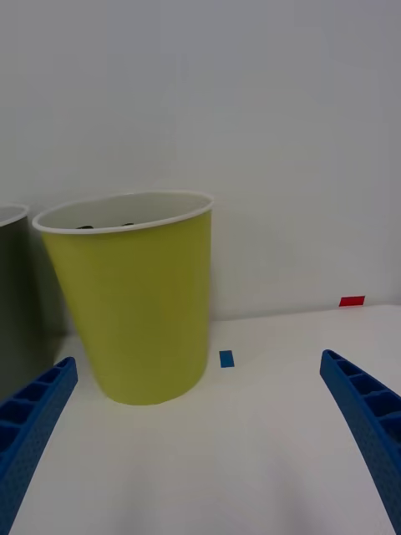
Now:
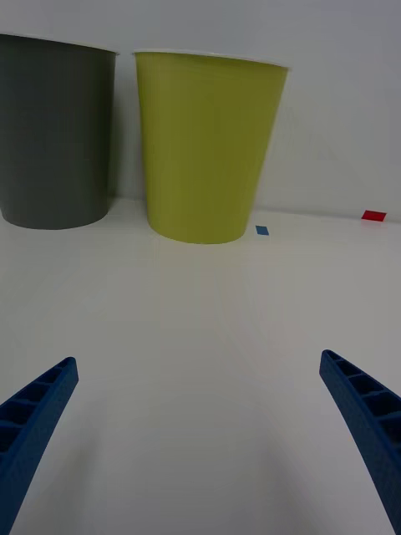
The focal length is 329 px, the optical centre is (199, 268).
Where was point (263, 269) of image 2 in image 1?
[225, 439]
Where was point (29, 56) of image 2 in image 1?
out of view
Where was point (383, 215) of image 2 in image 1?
[362, 298]
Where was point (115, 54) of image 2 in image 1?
[23, 218]
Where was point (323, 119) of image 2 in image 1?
[272, 220]
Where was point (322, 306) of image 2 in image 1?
[298, 504]
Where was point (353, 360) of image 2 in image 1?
out of view
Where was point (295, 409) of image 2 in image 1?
out of view
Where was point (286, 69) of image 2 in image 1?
[209, 211]
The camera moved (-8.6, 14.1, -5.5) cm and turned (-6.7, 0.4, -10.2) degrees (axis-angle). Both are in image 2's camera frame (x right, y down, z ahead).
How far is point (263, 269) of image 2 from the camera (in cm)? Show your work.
In image 1: (225, 439)
Lens distortion: small
With the camera's turn undone = (225, 439) rotated by (6.7, -0.4, 10.2) degrees = (196, 394)
Parallax in y = 394 - 269 = 125 px
Pixels from centre = 394 - 268 = 126 px
Depth = (focal length * move down - pixels from centre * move ahead) / parallax = (329 * 14.1 - 126 * (-5.5)) / 125 = (4638.9 - (-693)) / 125 = 5331.9 / 125 = 42.7 cm
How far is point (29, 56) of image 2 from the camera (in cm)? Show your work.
In image 1: out of view, so can't triangulate
Depth: about 34.6 cm
